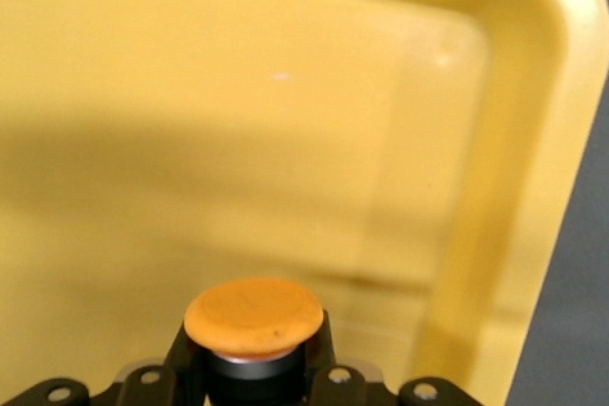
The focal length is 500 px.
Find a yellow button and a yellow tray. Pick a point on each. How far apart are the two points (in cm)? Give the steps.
Yellow button: at (245, 319), depth ≈ 13.1 cm
Yellow tray: at (156, 80), depth ≈ 17.3 cm
Offset in the image plane ≈ 7.8 cm
Depth offset = 17.3 - 13.1 = 4.2 cm
Straight-line distance = sqrt(offset in the image plane^2 + depth offset^2) = sqrt(7.8^2 + 4.2^2) = 8.9 cm
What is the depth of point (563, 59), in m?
0.142
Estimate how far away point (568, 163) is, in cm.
14.8
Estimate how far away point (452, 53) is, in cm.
16.8
